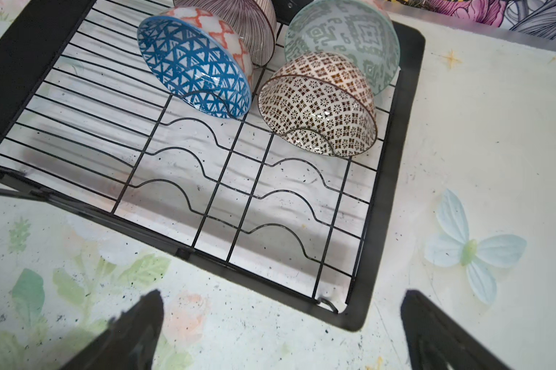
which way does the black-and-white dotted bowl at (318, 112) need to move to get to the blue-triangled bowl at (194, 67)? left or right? left
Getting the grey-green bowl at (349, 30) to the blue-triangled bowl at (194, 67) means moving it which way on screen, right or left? left
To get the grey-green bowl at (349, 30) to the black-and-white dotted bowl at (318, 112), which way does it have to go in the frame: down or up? down
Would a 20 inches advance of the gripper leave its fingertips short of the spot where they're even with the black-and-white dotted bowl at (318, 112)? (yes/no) no
